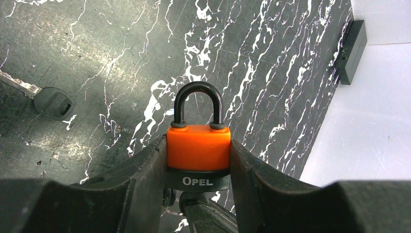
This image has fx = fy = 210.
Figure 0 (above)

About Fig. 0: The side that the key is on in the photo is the left.
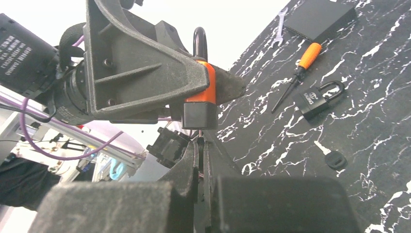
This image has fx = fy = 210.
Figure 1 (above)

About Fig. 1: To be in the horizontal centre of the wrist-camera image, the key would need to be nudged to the left.
